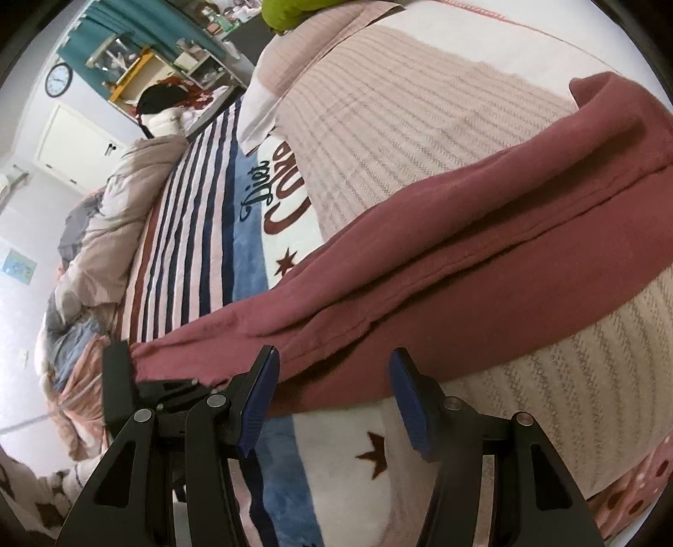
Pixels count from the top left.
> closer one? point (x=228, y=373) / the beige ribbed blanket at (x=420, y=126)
Should be the beige ribbed blanket at (x=420, y=126).
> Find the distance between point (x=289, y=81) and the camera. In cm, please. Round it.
38 cm, roughly.
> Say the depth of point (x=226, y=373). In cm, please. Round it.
Maybe 29 cm.
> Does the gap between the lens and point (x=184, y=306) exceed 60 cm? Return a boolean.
false
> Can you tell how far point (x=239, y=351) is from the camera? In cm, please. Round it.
The camera is 29 cm from point (x=239, y=351).
